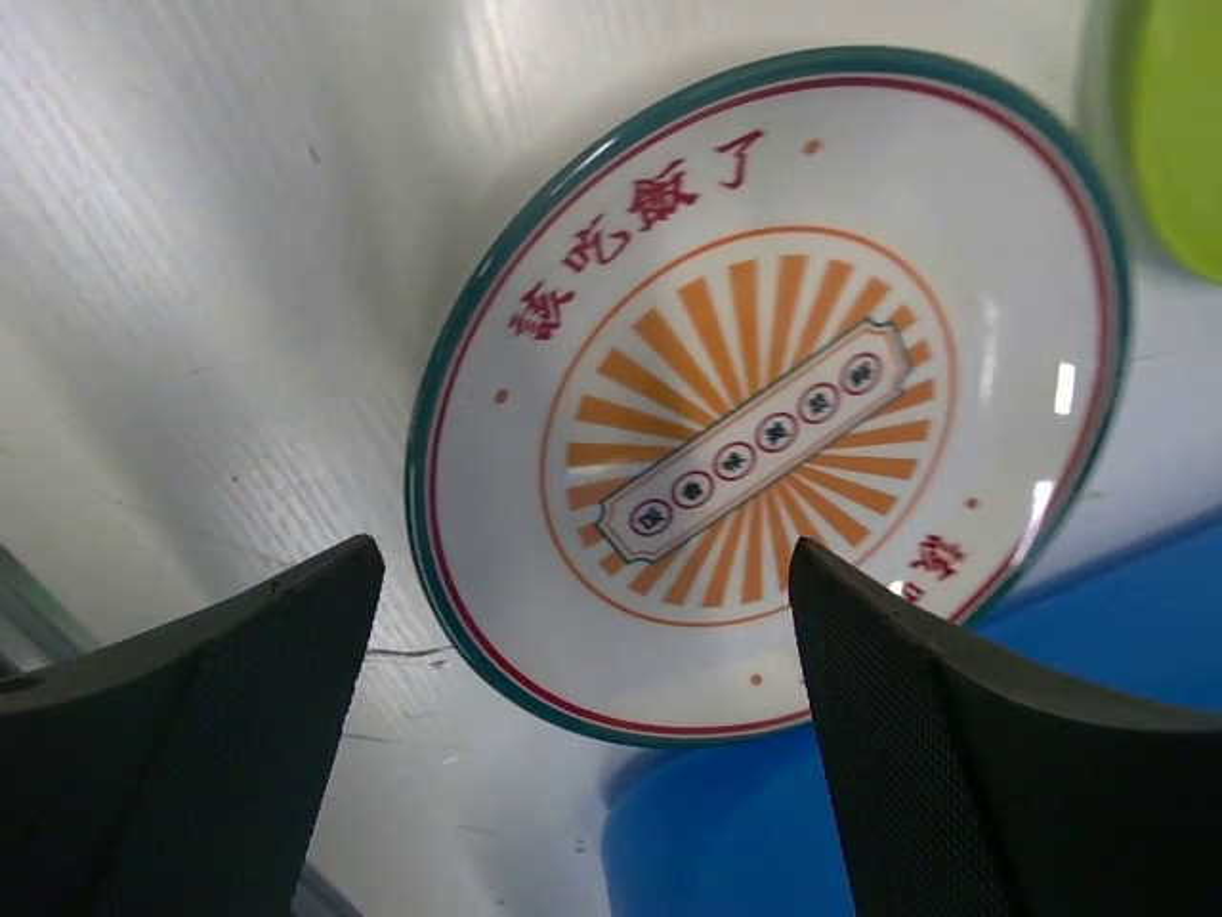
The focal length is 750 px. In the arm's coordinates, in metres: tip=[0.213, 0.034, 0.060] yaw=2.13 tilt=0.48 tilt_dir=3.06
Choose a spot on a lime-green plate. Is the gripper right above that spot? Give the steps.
Lime-green plate: at (1177, 75)
Spot straight below the gripper: (529, 437)
Offset right in the picture ≈ 0.167 m
Offset up in the picture ≈ 0.083 m
Picture right, in the arm's axes = (cos(yaw), sin(yaw)) = (cos(2.13), sin(2.13)) = (-0.531, 0.848)
Picture up, in the arm's axes = (-sin(yaw), cos(yaw)) = (-0.848, -0.531)
Move = offset right · picture right + offset up · picture up = 0.167 · (-0.531, 0.848) + 0.083 · (-0.848, -0.531) = (-0.159, 0.098) m
Target = tip + move = (0.213, 0.034) + (-0.159, 0.098) = (0.054, 0.132) m
Length of the move = √((-0.159)² + 0.098²) = 0.187 m
Lined up (within 0.02 m)? 0.187 ≥ 0.02, so no
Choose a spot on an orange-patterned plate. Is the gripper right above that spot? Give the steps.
Orange-patterned plate: at (816, 304)
Spot straight below the gripper: (529, 437)
Offset right in the picture ≈ 0.076 m
Offset up in the picture ≈ 0.029 m
Picture right, in the arm's axes = (cos(yaw), sin(yaw)) = (cos(2.13), sin(2.13)) = (-0.531, 0.848)
Picture up, in the arm's axes = (-sin(yaw), cos(yaw)) = (-0.848, -0.531)
Move = offset right · picture right + offset up · picture up = 0.076 · (-0.531, 0.848) + 0.029 · (-0.848, -0.531) = (-0.065, 0.049) m
Target = tip + move = (0.213, 0.034) + (-0.065, 0.049) = (0.148, 0.083) m
Length of the move = √((-0.065)² + 0.049²) = 0.081 m
Lined up (within 0.02 m)? 0.081 ≥ 0.02, so no
